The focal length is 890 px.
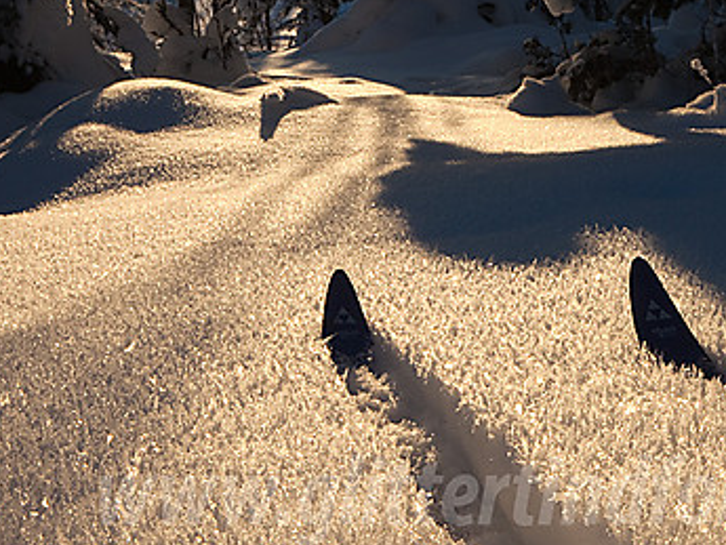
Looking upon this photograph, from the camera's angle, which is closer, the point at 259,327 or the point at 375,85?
the point at 259,327

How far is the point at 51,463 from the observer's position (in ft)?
4.28

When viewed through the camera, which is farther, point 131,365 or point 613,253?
point 613,253

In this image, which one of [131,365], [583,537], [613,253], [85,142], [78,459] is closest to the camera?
[583,537]

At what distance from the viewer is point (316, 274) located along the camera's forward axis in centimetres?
219

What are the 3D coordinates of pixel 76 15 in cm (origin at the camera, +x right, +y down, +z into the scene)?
(-202, -185, 669)

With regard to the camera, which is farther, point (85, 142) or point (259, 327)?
point (85, 142)

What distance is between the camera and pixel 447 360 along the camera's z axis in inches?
63.0

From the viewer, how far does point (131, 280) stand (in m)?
2.24

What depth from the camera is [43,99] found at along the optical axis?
623cm

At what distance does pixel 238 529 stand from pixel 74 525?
206mm

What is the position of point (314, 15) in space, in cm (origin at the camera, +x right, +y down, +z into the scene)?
(-108, -613, 2153)

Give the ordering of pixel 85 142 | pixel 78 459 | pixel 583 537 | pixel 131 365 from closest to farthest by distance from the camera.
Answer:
1. pixel 583 537
2. pixel 78 459
3. pixel 131 365
4. pixel 85 142

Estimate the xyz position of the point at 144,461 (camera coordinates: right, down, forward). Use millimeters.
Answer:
(-297, 262, 1276)

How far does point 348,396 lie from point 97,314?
770 mm

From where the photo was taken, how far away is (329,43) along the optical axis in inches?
575

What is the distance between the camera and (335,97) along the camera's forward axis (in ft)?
20.0

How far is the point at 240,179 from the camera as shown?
362 centimetres

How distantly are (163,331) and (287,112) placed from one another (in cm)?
349

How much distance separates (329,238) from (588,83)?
3656 millimetres

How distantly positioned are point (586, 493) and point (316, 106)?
456 cm

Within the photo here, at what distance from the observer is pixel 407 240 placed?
8.01 ft

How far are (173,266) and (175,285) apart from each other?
17 centimetres
